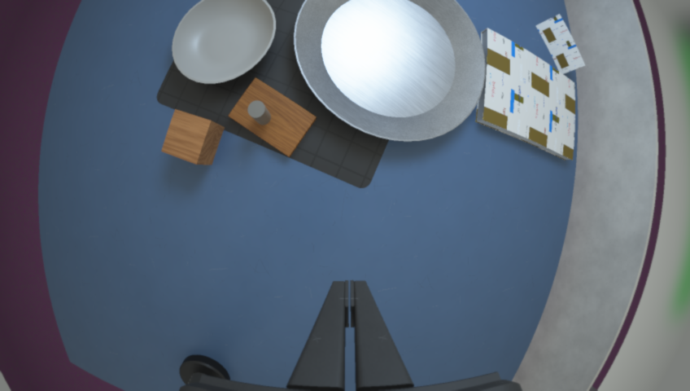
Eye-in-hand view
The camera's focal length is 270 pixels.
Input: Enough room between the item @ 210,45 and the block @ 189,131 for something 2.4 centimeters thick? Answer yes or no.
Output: Yes.
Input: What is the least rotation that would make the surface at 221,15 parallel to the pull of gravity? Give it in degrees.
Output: 60
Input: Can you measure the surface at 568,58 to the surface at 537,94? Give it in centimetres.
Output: 15.5
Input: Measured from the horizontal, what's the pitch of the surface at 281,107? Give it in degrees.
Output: 0
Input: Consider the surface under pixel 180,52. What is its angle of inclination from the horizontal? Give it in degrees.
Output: 54
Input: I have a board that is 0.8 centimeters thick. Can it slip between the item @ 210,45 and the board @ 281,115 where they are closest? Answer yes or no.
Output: Yes.
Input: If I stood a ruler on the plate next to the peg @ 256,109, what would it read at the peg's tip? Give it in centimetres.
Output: 4.9
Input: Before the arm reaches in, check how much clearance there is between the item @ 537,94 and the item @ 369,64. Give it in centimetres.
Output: 1.8
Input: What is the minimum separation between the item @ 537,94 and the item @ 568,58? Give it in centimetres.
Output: 1.1
